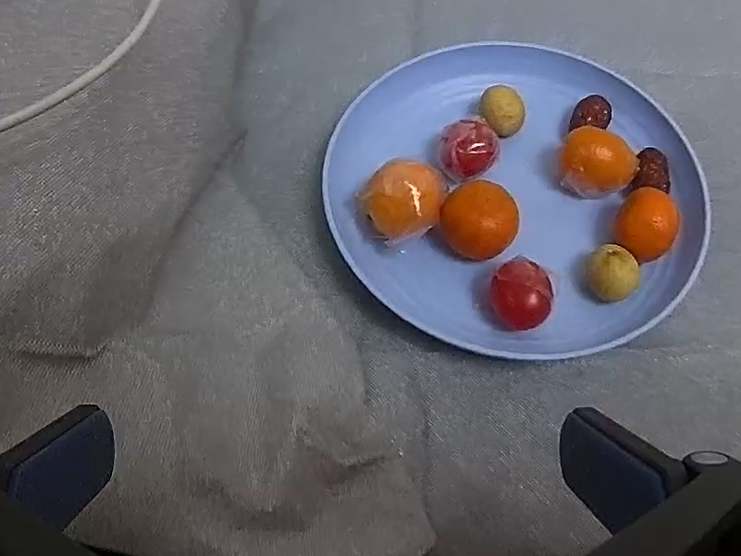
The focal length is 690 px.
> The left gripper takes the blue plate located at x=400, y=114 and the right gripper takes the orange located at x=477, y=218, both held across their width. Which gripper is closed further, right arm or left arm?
Right arm
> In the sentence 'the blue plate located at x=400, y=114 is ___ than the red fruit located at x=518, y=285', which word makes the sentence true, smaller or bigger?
Bigger
